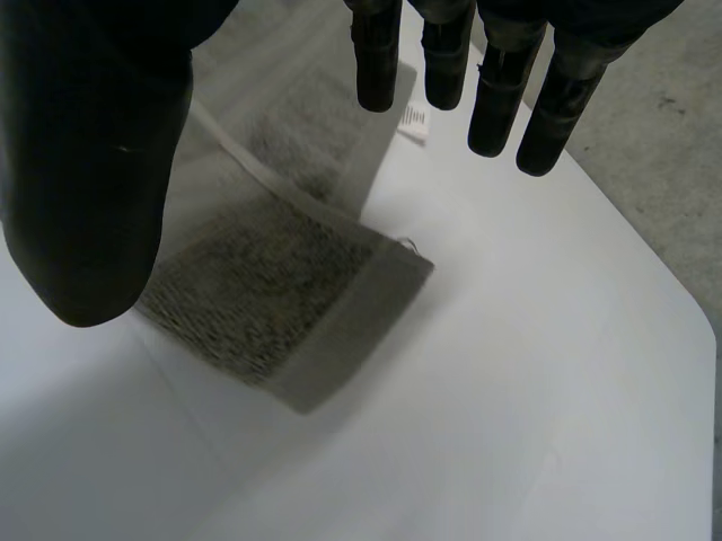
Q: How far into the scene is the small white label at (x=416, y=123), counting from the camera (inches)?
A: around 13.2 inches
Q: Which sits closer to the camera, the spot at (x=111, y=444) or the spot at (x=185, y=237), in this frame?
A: the spot at (x=111, y=444)
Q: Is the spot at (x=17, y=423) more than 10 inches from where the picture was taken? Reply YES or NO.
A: NO
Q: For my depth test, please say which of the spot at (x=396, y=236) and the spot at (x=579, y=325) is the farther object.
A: the spot at (x=579, y=325)
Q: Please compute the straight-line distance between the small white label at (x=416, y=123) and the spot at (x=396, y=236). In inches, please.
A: around 4.8 inches
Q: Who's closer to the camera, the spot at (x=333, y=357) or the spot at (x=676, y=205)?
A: the spot at (x=333, y=357)
